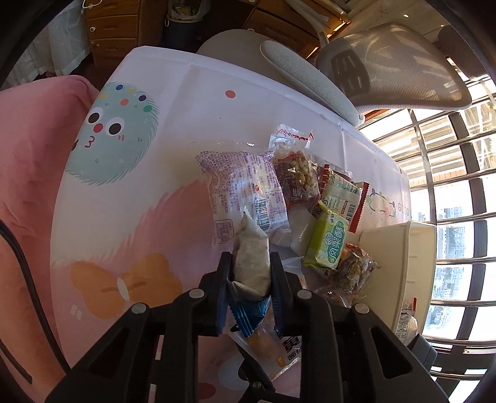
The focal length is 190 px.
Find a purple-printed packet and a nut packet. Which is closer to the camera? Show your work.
Purple-printed packet: at (245, 192), depth ≈ 14.5 cm
Nut packet: at (294, 180), depth ≈ 18.6 cm
Comparison: 14.5 < 18.6
Answer: purple-printed packet
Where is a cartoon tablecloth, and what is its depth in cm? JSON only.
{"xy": [124, 186], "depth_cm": 14.5}
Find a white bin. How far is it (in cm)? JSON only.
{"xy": [399, 263], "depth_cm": 17.3}
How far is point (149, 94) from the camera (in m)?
0.159
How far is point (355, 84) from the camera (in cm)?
39.1
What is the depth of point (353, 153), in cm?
27.5
